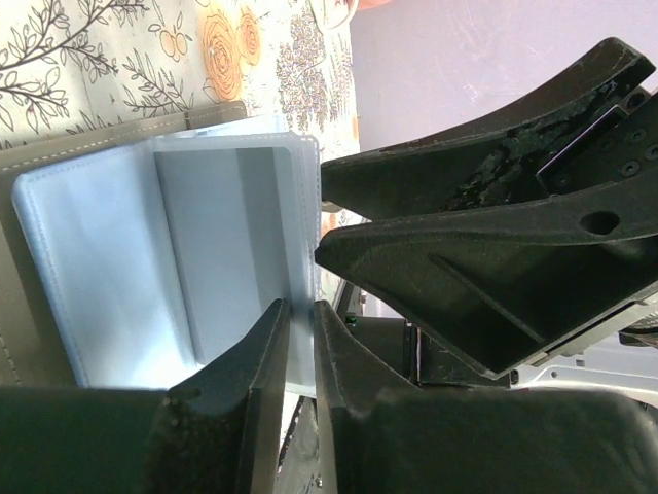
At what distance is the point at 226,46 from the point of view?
0.703ft

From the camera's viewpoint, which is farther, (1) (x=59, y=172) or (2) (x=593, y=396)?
(1) (x=59, y=172)

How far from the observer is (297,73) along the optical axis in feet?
1.075

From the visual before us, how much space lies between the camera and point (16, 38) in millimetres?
103

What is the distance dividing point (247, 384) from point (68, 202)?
69 millimetres

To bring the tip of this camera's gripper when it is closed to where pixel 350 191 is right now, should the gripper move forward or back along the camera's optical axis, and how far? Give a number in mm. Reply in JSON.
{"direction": "forward", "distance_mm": 23}

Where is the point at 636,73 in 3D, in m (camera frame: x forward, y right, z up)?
(0.155, 0.105, 0.059)

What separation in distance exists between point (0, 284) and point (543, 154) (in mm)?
177

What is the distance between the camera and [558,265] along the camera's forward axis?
145 millimetres

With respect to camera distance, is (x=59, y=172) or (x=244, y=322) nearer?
(x=59, y=172)

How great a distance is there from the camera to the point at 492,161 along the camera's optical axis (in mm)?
170

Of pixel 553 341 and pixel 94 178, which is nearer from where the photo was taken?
pixel 94 178

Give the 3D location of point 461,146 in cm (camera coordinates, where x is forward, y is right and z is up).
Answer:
(16.4, 4.8, 3.7)

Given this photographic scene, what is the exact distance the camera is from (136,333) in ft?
0.450

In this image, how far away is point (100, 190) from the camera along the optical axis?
11.9 cm

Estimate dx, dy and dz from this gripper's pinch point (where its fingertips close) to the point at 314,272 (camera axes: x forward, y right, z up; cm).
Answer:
(0.1, 0.4, 1.2)

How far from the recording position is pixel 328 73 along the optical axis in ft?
1.400

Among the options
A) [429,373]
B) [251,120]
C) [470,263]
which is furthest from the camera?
[429,373]

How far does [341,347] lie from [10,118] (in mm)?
95

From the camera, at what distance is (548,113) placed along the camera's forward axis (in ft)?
0.523

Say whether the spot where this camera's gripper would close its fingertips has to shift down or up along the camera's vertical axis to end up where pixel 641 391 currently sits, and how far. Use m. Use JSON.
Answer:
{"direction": "down", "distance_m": 0.101}

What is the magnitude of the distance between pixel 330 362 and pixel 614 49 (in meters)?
0.155

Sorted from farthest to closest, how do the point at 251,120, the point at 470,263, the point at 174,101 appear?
the point at 251,120 > the point at 174,101 > the point at 470,263

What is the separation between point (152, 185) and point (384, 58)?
0.509 metres

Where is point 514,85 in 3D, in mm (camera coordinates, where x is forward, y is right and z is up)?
(576, 237, 206)

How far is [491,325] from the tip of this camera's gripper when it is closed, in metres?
0.069

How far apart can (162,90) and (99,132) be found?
42mm
